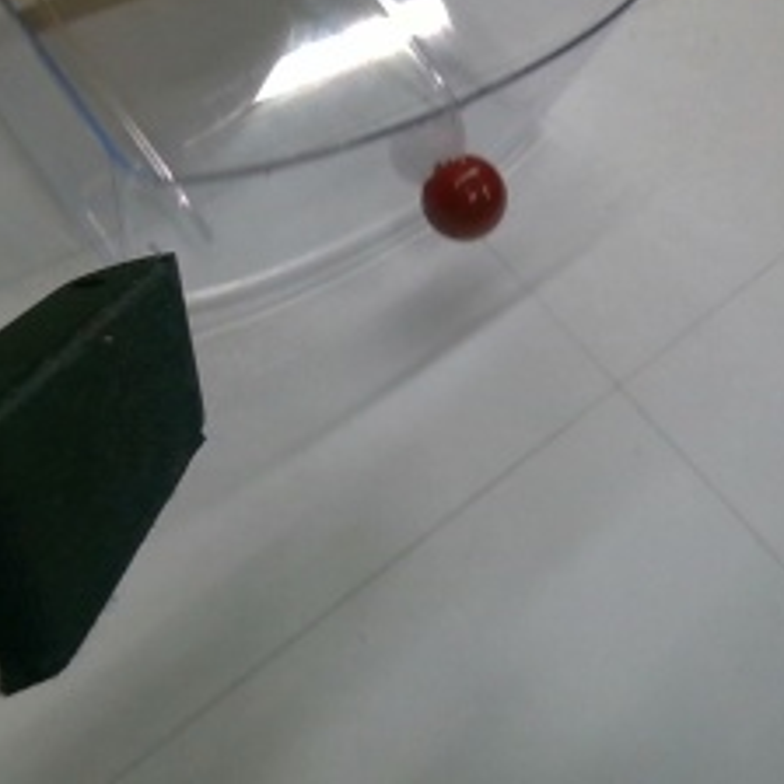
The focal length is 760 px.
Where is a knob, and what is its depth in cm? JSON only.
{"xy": [463, 197], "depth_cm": 14.9}
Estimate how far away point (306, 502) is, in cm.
14.7
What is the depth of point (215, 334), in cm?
16.0
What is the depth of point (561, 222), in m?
0.20
